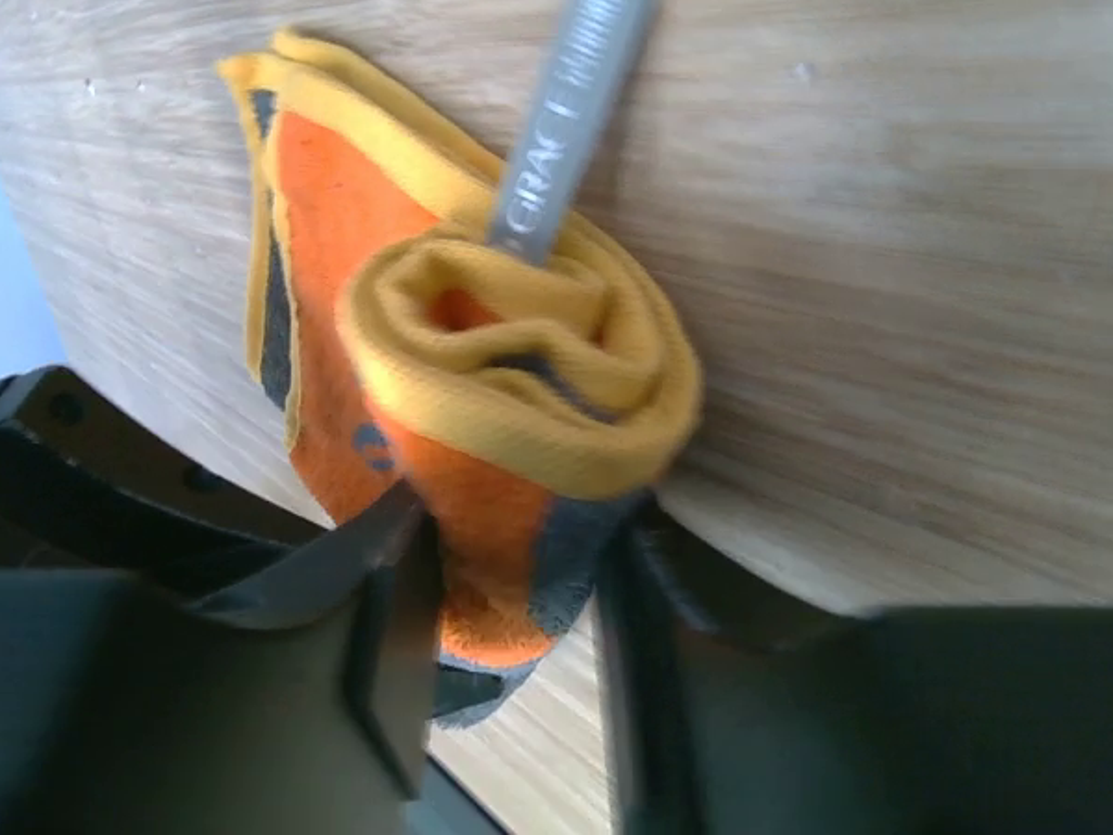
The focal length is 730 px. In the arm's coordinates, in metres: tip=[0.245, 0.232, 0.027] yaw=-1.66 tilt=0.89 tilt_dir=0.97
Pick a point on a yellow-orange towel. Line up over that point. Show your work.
Yellow-orange towel: at (531, 394)
Going straight down, the gripper lands at: (573, 447)
Offset right in the image ≈ 0.026 m (as if seen from straight overhead; perspective puts the point's pixel left of the landing spot)
Offset up in the image ≈ 0.037 m
Image right, in the arm's axes = (cos(yaw), sin(yaw)) = (cos(-1.66), sin(-1.66)) = (-0.089, -0.996)
Image up, in the arm's axes = (-sin(yaw), cos(yaw)) = (0.996, -0.089)
Move = offset right · image right + offset up · image up = 0.026 · (-0.089, -0.996) + 0.037 · (0.996, -0.089) = (0.035, -0.029) m
Goal = tip + move = (0.245, 0.232) + (0.035, -0.029) = (0.280, 0.203) m
Distance to move = √(0.035² + (-0.029)²) = 0.045 m
Lined up before moving (within 0.02 m)? 0.045 ≥ 0.02, so no
